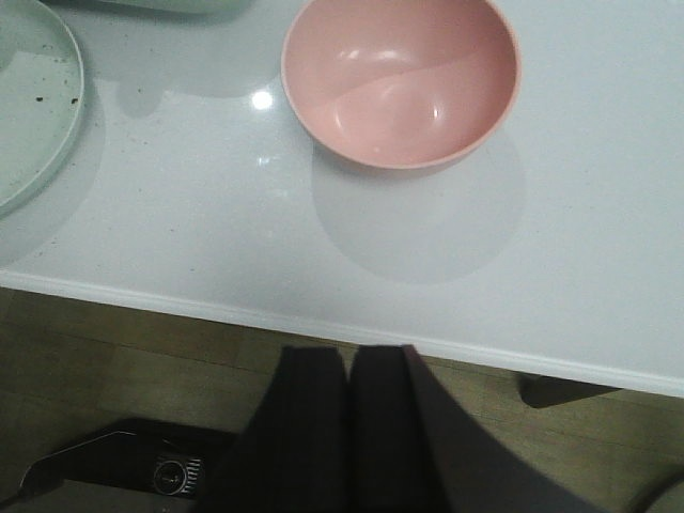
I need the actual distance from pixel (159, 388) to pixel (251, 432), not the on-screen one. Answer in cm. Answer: I'd say 107.2 centimeters.
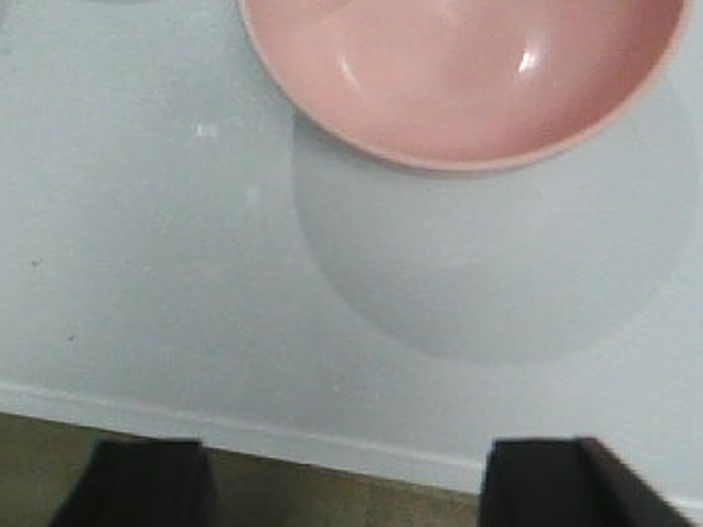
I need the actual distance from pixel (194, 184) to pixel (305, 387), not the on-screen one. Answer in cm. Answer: I'd say 8.1 centimeters.
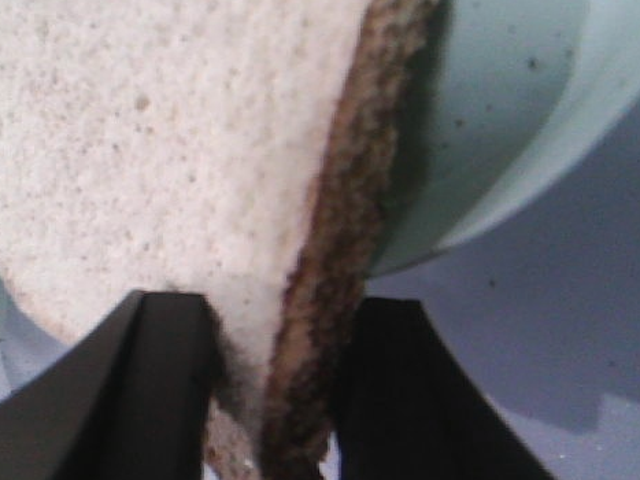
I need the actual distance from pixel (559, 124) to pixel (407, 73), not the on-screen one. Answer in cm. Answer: I'd say 2.7 centimeters.
